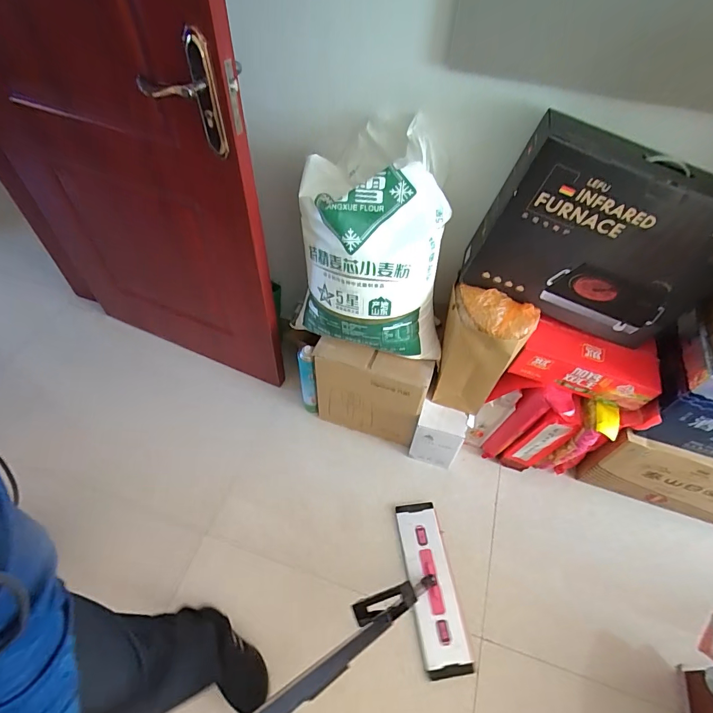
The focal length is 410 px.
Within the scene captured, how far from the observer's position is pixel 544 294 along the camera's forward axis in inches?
39.50

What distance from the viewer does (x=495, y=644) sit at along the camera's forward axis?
3.497 feet

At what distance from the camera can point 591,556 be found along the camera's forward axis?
1.358 metres

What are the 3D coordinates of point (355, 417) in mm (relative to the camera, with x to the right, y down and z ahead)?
(-3, 201, 1360)

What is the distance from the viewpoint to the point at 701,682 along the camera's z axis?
959 mm

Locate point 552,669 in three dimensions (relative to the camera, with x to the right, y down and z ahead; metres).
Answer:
(0.504, 0.805, 1.056)

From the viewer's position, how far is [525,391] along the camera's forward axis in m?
1.137

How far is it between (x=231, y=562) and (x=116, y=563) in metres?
0.301

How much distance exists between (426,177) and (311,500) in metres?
0.996

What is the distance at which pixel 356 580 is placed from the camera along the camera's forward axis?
43.74 inches

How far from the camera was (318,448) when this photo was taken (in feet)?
4.648

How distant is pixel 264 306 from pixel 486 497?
3.005 feet

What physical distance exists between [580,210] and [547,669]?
1123 millimetres

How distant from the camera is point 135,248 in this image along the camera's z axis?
4.198 feet

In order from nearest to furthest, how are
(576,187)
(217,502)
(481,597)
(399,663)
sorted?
(576,187), (399,663), (481,597), (217,502)

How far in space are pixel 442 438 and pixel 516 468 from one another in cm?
32.4

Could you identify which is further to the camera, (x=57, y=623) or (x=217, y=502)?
(x=217, y=502)

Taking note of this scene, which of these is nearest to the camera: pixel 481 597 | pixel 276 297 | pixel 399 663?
pixel 399 663

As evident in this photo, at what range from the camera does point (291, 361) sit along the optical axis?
1514mm

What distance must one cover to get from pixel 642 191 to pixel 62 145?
1.384 metres

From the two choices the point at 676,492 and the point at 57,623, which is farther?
the point at 676,492

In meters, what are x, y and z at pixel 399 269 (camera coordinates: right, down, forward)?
(0.101, -0.203, 0.958)
